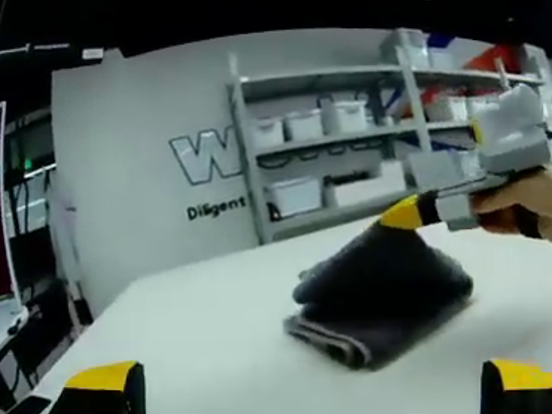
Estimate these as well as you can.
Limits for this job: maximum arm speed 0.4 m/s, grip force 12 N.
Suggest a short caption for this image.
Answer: Gripper folding a dark towel on a white table
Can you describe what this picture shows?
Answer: A yellow-tipped gripper holds up part of a dark grey folded cloth on a white table, with shelves of white bins against a wall behind it.
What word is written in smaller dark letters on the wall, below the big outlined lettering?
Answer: Diligent
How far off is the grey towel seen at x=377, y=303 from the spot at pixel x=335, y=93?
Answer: 2.99 metres
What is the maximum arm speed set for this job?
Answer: 0.4 m/s
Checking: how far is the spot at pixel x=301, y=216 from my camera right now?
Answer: 2.44 metres
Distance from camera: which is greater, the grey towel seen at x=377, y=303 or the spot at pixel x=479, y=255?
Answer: the spot at pixel x=479, y=255
